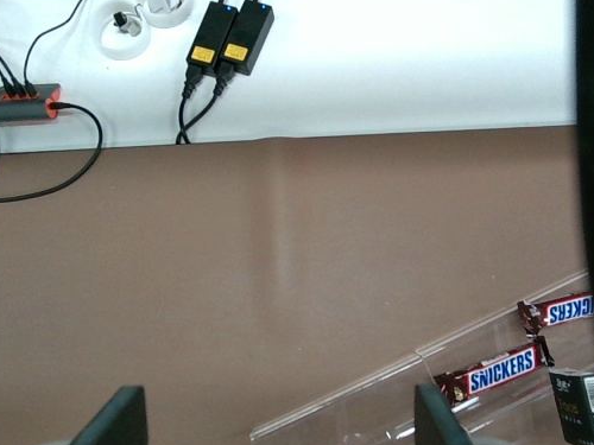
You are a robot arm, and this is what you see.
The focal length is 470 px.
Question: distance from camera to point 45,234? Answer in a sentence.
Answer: In this image, the depth of point 45,234 is roughly 635 mm.

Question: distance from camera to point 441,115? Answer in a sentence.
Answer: In this image, the depth of point 441,115 is roughly 677 mm.

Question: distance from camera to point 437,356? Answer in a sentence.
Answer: In this image, the depth of point 437,356 is roughly 561 mm.

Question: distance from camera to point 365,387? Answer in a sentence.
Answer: In this image, the depth of point 365,387 is roughly 555 mm.

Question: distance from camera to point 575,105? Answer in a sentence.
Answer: In this image, the depth of point 575,105 is roughly 649 mm.

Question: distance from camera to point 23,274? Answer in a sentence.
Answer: In this image, the depth of point 23,274 is roughly 619 mm.

